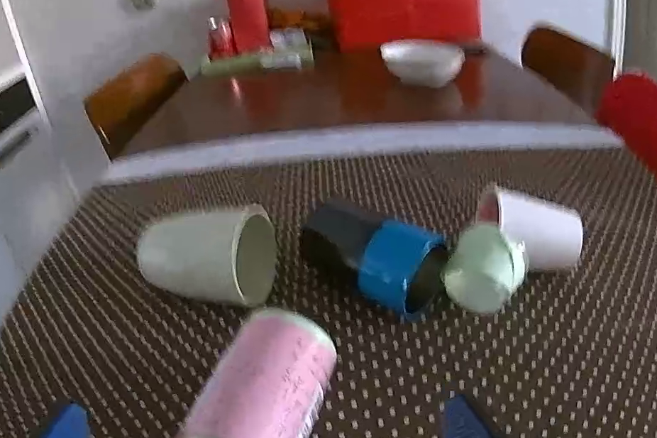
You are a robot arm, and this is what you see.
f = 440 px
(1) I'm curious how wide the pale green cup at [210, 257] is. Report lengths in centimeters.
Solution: 7.8 cm or so.
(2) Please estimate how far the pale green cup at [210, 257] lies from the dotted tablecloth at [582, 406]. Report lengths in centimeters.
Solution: roughly 30.9 cm
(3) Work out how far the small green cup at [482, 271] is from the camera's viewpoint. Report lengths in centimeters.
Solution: Close to 30.4 cm.
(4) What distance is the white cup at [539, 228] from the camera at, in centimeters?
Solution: It's 31.0 cm away.
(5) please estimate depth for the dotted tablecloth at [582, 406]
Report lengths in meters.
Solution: I'd say 0.245 m.
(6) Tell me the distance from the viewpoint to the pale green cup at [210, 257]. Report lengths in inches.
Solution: About 13.5 in.
